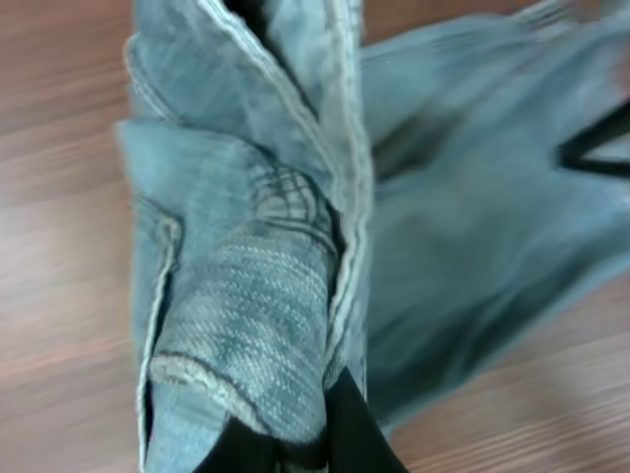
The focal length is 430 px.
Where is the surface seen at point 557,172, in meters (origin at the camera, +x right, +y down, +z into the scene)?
(0.174, -0.046, 0.308)

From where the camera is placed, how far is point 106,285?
254mm

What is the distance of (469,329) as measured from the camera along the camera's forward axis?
0.979 ft

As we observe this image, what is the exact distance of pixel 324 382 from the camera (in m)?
0.085

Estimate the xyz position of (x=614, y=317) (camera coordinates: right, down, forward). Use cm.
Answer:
(22.4, 6.0, 32.0)

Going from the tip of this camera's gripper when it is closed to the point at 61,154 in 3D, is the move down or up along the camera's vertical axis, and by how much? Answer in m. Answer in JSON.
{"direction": "up", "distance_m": 0.083}

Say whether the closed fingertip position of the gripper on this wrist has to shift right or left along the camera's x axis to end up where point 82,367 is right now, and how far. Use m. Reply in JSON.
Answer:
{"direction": "left", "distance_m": 0.138}

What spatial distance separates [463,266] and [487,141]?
0.088 m

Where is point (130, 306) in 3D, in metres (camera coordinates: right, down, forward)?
(-0.113, 0.043, 0.257)

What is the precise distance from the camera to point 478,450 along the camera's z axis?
11.89 inches

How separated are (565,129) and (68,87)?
0.332 meters

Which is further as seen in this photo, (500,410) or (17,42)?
(500,410)

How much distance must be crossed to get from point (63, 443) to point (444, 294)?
0.850 feet

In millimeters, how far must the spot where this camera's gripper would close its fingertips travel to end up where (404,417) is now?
225

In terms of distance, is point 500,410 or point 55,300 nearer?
point 55,300

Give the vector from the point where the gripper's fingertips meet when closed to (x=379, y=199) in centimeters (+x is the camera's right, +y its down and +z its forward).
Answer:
(4.6, -5.9, 19.1)

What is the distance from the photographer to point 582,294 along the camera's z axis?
31.4 centimetres

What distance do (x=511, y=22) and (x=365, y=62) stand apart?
0.364 feet

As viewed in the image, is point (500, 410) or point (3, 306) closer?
point (3, 306)

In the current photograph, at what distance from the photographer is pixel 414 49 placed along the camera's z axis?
0.286 metres

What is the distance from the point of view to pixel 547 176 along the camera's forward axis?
0.307m

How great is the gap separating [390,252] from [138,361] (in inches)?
6.89

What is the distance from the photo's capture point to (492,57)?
11.67 inches

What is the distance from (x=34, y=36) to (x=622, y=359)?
45.4cm

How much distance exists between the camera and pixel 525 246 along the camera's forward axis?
304 millimetres
